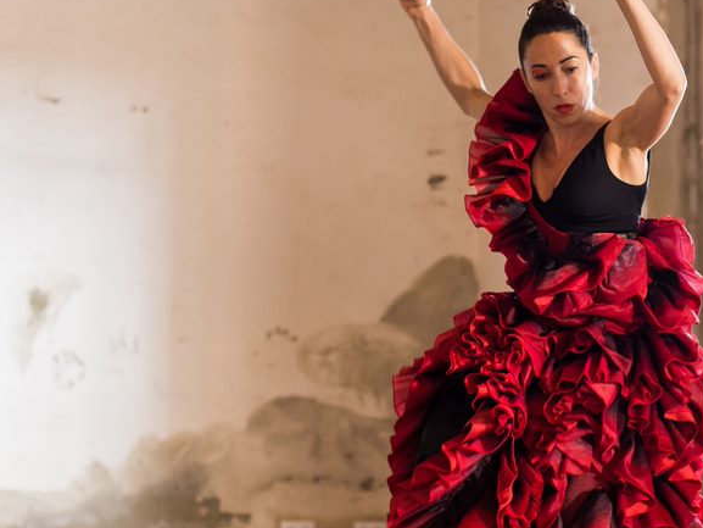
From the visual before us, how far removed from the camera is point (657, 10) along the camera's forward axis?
777 centimetres

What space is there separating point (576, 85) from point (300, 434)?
499cm

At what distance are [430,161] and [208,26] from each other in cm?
132

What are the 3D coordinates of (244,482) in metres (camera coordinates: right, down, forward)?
(-0.52, 1.06, 8.46)

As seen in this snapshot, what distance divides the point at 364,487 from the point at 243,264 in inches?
49.8

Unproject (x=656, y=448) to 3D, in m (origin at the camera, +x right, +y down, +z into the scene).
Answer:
(0.64, 0.39, 3.63)

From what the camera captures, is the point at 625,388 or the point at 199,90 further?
the point at 199,90

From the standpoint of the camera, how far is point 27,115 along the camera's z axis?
8.22 meters

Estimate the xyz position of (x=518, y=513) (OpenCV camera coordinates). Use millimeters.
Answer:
(341, 511, 3546)

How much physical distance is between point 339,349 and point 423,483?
5.07 meters

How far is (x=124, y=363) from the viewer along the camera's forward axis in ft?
27.3

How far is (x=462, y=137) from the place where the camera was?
903 centimetres

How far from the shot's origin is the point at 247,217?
8.60 meters

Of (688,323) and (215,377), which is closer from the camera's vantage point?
(688,323)

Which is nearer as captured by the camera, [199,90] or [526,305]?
[526,305]

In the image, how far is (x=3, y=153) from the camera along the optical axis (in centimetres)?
817

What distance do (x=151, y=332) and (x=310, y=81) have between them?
1498mm

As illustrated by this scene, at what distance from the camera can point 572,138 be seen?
3883 millimetres

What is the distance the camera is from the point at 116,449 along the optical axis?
826 centimetres

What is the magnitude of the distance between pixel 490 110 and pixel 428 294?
4931 millimetres

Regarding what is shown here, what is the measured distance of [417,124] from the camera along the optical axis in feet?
29.4
